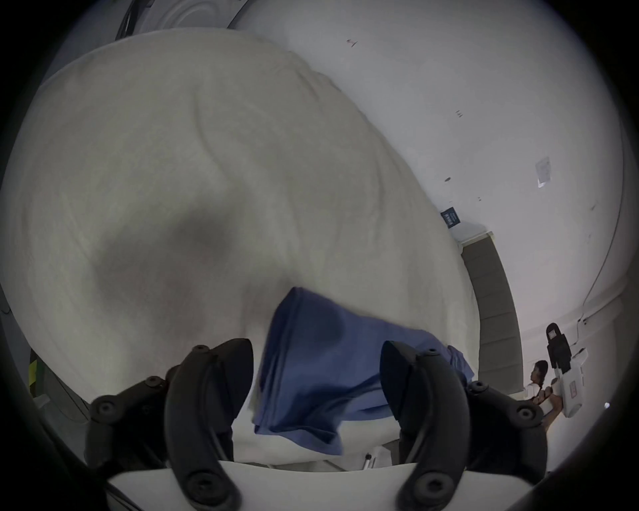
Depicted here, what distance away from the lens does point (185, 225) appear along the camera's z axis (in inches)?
4.99

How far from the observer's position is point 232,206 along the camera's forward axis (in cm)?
16.0

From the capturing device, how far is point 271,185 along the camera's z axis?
20.0 cm

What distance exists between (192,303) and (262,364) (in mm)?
73

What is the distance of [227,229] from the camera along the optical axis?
0.151 meters

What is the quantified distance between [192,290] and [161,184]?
9.7 cm

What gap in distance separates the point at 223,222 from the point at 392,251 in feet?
0.978

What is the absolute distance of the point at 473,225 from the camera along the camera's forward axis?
1.151m

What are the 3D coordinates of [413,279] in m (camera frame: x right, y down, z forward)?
(0.204, 0.050, 0.378)

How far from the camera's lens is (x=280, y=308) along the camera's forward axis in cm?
16.0

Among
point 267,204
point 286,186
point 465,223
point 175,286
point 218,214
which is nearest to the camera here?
point 175,286

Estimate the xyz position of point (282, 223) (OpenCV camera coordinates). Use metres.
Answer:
(-0.039, -0.035, 0.194)

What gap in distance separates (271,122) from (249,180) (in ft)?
0.460

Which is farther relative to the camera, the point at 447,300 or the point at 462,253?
the point at 462,253

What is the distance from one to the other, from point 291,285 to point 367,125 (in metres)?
0.830

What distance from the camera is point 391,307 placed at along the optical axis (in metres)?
0.283

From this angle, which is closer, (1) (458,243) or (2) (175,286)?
(2) (175,286)

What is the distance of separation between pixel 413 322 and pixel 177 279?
1.216ft

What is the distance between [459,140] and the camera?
76.0 centimetres

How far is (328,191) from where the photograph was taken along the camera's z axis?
0.270 meters

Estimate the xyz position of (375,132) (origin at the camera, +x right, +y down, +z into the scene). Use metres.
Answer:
(0.259, -0.578, 0.736)

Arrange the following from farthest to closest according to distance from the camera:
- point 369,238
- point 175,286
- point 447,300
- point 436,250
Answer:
1. point 436,250
2. point 447,300
3. point 369,238
4. point 175,286
